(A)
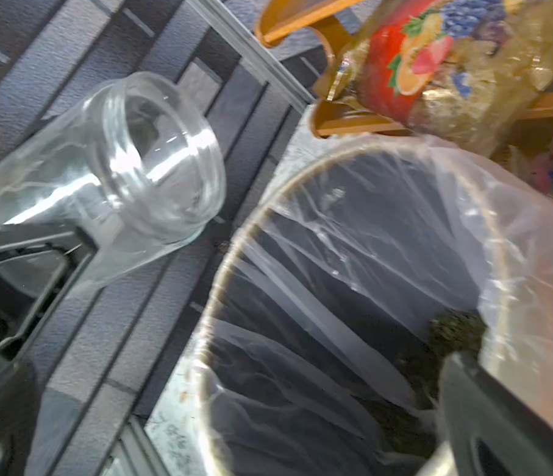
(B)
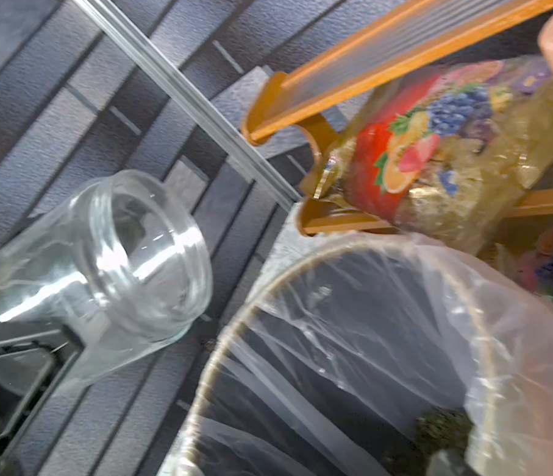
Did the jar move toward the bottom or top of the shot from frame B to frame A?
Top.

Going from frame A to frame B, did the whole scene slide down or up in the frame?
Down.

